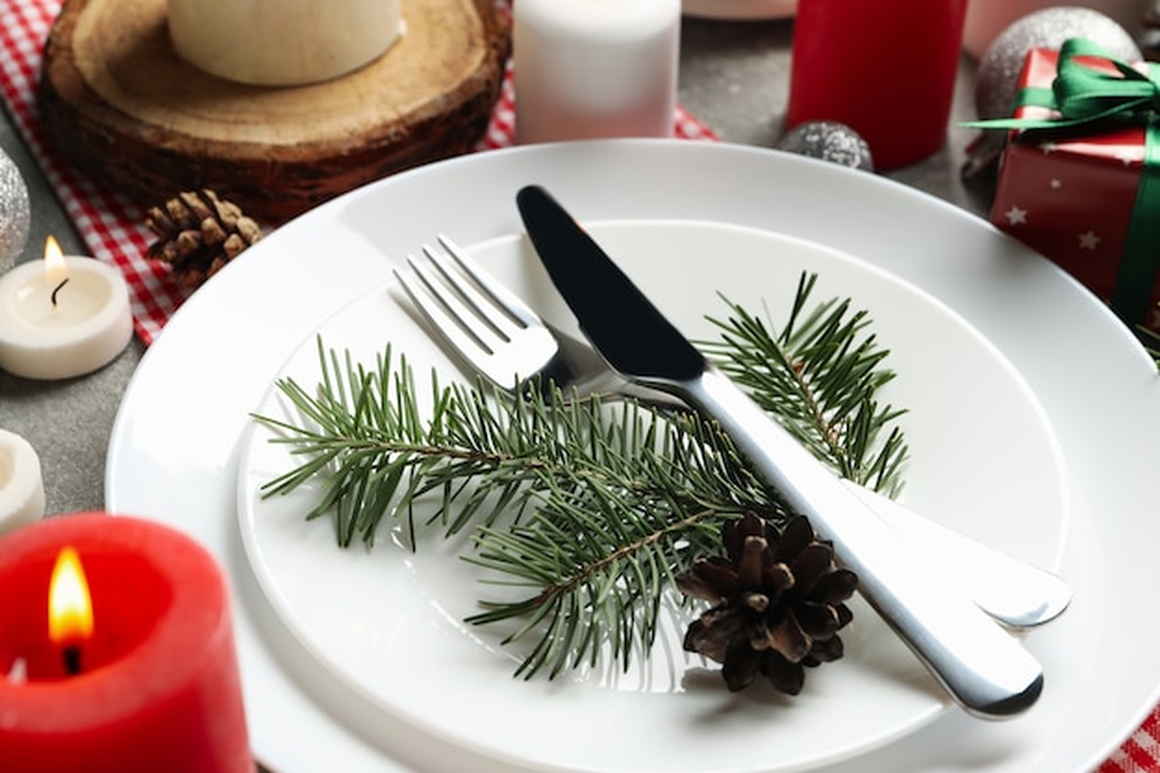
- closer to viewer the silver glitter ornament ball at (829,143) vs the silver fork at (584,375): the silver fork
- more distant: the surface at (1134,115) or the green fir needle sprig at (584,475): the surface at (1134,115)
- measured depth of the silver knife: 552 mm
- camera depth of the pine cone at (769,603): 508 mm
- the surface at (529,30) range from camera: 715 mm
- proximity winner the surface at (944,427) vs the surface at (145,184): the surface at (944,427)
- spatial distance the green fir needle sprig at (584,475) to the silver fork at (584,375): 56 mm
